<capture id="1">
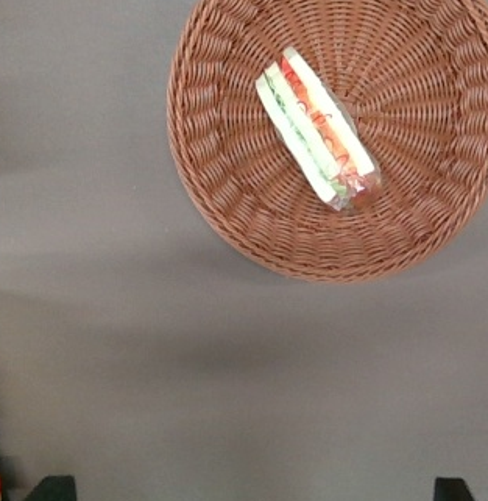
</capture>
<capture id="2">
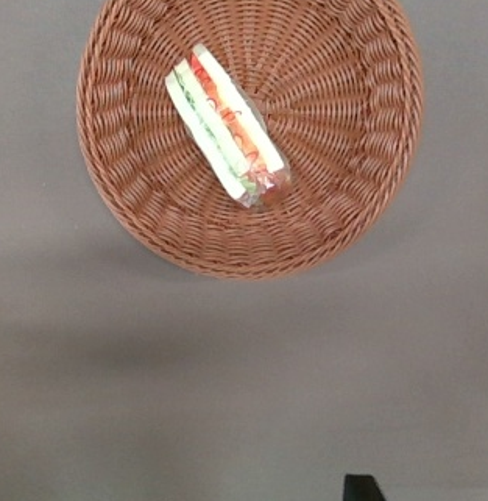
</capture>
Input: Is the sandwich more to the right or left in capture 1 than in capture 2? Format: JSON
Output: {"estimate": "right"}
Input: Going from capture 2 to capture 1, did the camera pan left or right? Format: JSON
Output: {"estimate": "left"}
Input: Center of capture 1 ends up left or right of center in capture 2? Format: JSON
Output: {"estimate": "left"}
